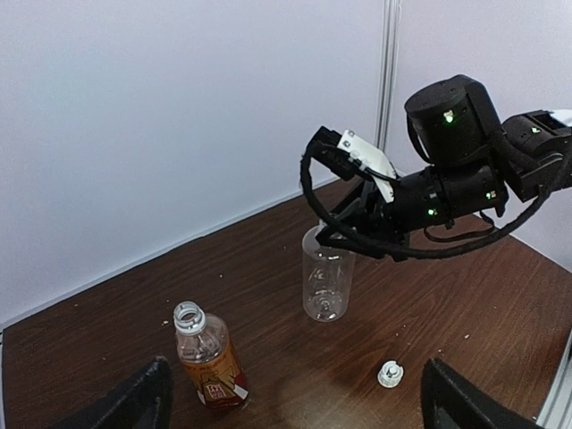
How should I move — left/right, up/down — so the gripper aims at the white cap located at (390,374)? Roughly is fine.
=> 129 millimetres to the right, 252 millimetres down
The white cap located at (390,374) is how far from the camera? Roughly is fine.
=> ~363 millimetres
Left/right offset of the bottle located at (207,353) with respect to the end effector? Roughly is fine.
=> 88 millimetres to the left
How far is the bottle located at (207,353) from me, looking through this camera? Roughly is fine.
=> ~271 millimetres
